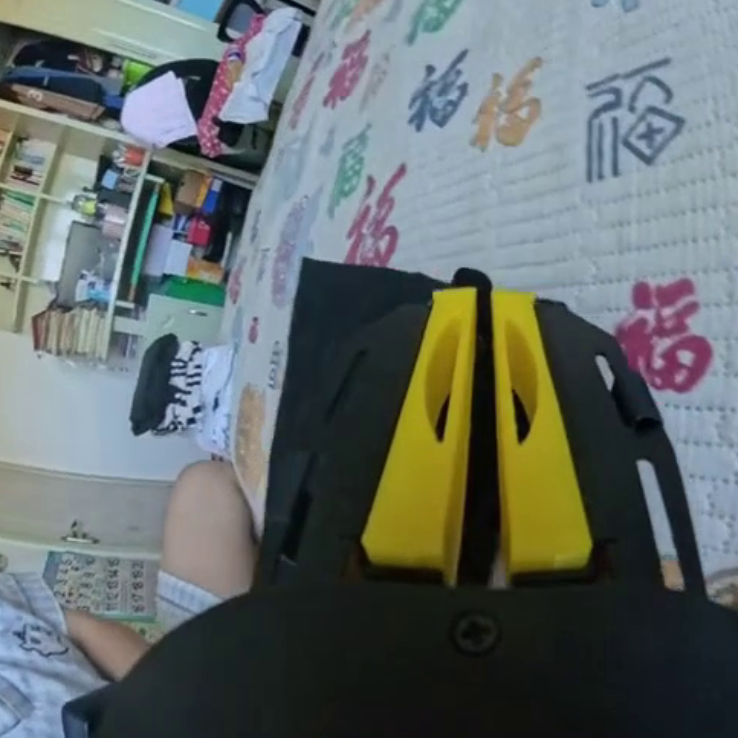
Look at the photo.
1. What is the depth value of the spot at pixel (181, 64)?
Approximately 63.9 in
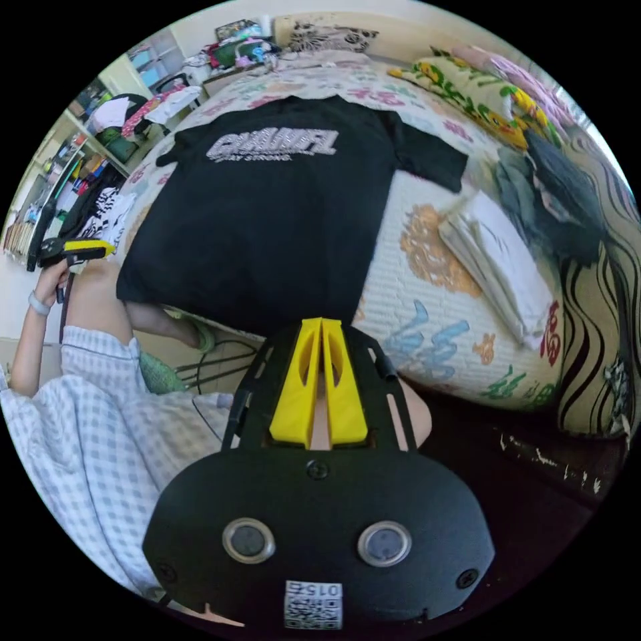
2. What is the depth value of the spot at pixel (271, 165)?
Approximately 11.9 in
